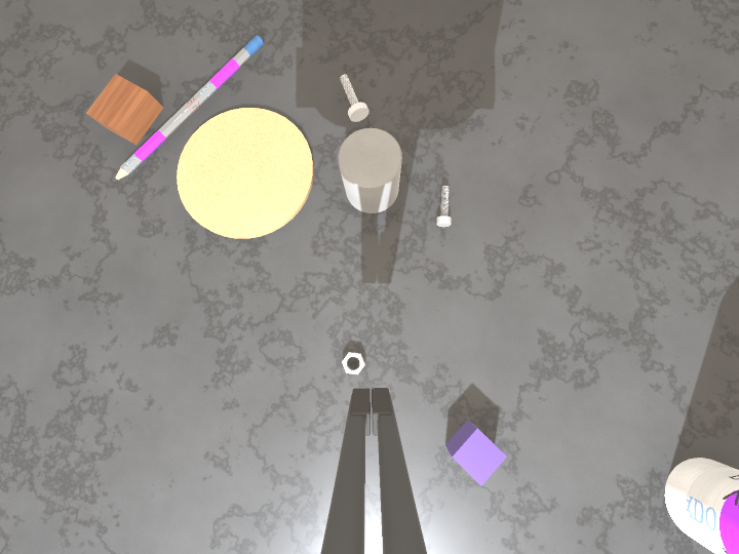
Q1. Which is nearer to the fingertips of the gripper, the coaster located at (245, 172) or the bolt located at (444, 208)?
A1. The bolt

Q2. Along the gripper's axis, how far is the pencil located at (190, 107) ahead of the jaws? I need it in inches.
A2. 4.7 inches

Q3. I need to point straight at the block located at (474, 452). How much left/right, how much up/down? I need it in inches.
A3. 2.3 inches right / 1.8 inches down

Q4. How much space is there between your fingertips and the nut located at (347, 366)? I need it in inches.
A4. 2.2 inches

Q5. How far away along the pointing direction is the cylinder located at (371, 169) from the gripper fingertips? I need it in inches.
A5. 2.1 inches

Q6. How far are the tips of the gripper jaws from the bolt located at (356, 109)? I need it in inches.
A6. 7.3 inches

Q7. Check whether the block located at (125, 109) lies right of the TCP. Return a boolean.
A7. False

